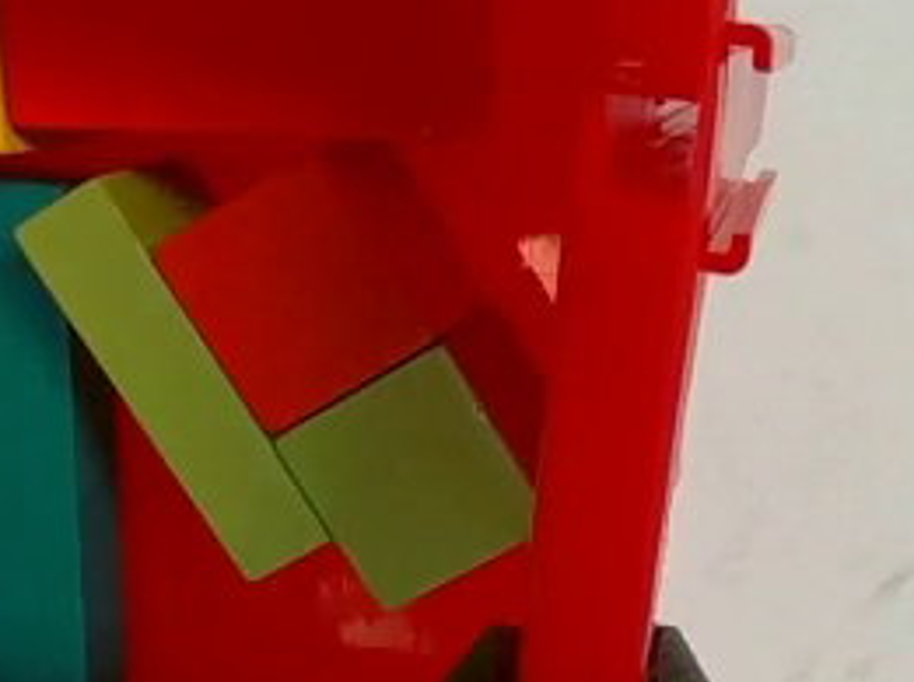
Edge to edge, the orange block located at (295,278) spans 2.9 cm.
